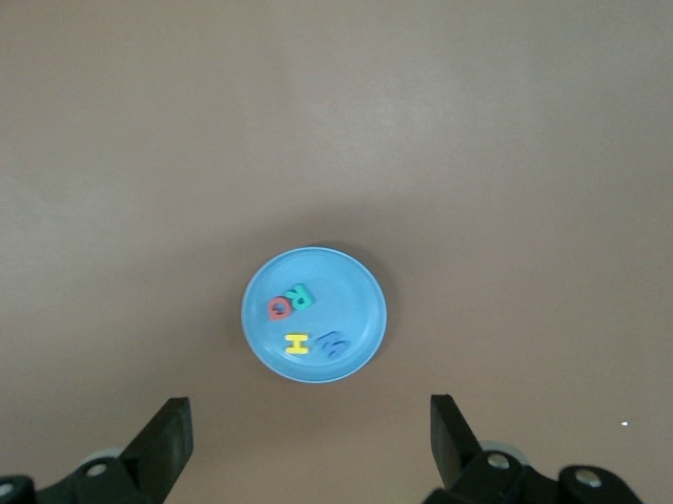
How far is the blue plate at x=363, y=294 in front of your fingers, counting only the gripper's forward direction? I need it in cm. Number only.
40
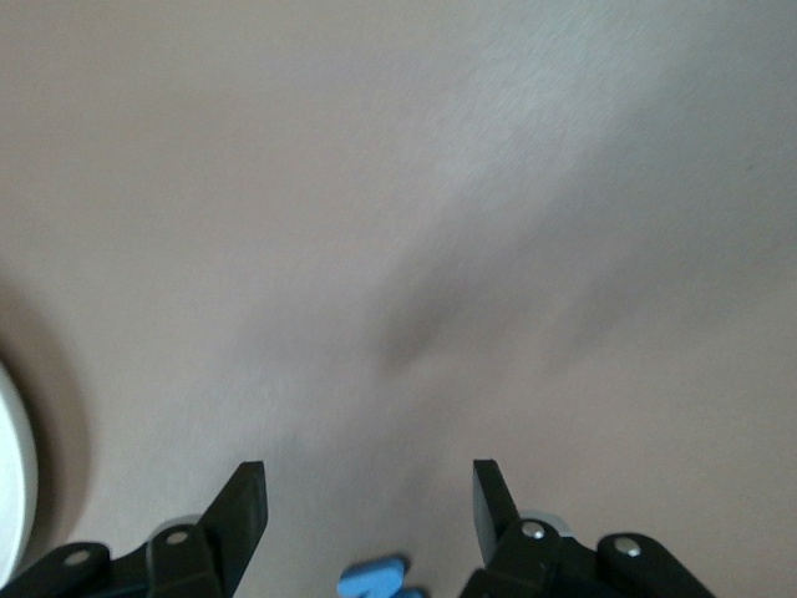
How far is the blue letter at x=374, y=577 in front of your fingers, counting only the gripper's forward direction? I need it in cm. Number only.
5
